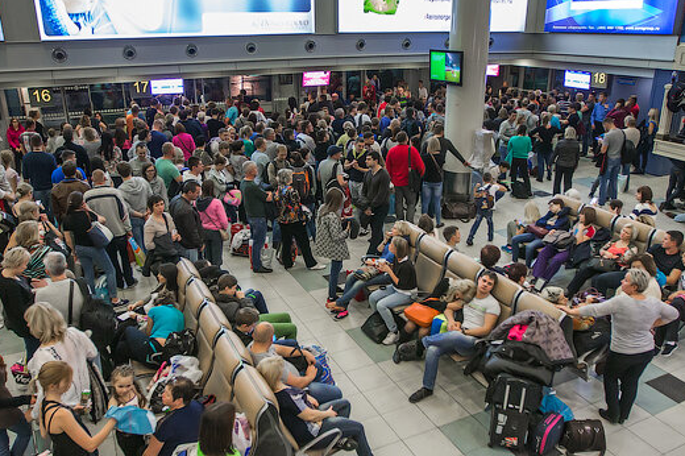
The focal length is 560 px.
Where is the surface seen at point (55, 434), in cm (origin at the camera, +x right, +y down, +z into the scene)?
(-175, 126, 341)

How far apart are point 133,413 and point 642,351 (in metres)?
4.15

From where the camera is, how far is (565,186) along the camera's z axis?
38.2ft

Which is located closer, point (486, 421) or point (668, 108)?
point (486, 421)

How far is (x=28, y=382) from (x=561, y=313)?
494 centimetres

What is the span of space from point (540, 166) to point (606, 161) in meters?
2.55

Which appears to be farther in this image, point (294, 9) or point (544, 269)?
point (294, 9)

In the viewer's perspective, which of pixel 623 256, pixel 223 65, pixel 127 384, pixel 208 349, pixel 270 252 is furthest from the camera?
pixel 223 65

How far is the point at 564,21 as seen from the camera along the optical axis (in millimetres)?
17371

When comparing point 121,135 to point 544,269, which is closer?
point 544,269

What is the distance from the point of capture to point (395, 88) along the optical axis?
17354mm

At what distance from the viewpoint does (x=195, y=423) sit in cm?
387

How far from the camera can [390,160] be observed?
910 centimetres

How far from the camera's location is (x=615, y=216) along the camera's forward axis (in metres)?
7.81

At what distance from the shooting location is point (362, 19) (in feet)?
50.4

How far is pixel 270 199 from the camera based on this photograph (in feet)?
26.5

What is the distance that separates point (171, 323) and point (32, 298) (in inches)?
54.8

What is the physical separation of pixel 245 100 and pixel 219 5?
2.41 meters

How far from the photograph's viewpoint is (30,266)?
5.84 metres

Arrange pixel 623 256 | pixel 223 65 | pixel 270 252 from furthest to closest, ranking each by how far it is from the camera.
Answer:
pixel 223 65 → pixel 270 252 → pixel 623 256

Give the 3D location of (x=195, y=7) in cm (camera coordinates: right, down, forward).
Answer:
(-350, -527, 1331)

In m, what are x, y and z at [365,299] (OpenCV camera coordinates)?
(0.31, 0.96, 7.43)

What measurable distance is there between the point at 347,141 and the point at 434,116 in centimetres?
324
